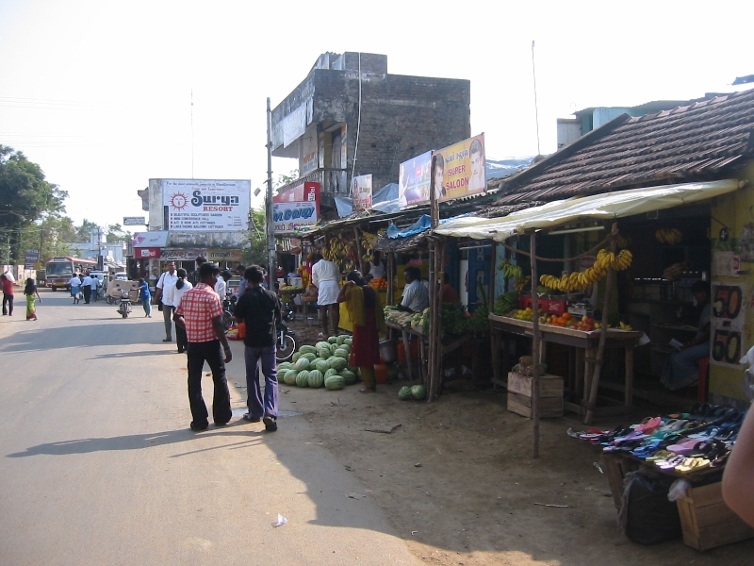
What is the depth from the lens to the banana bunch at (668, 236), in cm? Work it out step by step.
Opposite edges: (655, 235), (682, 237)
Real size across the view ≈ 34.4 cm
Size in pixels = √((682 - 655)² + (237 - 235)²) = 27 px
Focal length ≈ 650 px
Distance from the camera = focal length · real size / size in pixels = 650 · 34.4 / 27 = 828.1 cm
